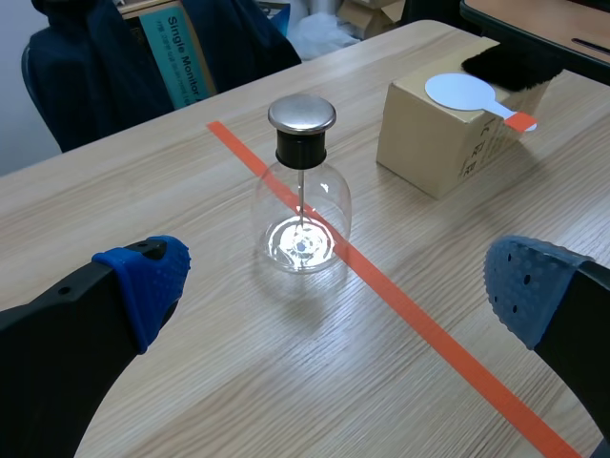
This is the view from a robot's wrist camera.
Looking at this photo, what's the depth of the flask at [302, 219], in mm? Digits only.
316

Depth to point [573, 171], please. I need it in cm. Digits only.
45

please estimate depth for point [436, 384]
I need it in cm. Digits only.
29

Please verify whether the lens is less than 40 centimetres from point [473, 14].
no

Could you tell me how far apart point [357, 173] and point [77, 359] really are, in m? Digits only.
0.41

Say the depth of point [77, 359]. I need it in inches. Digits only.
3

